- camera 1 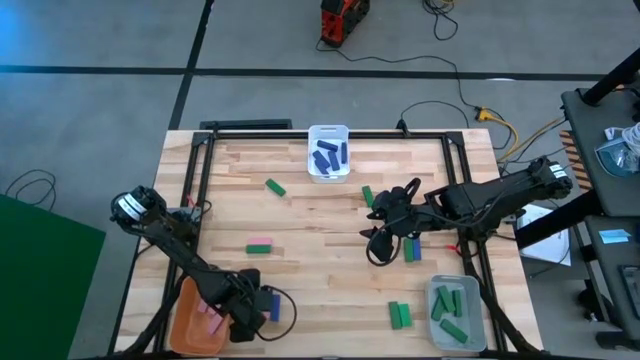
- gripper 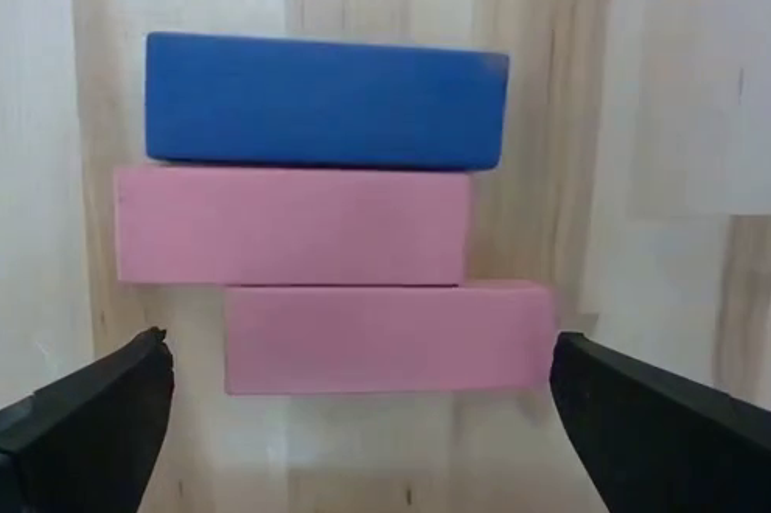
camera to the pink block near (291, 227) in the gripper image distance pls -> 10.5 cm
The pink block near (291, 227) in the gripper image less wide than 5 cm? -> yep
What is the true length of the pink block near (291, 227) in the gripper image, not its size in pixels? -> 7.4 cm
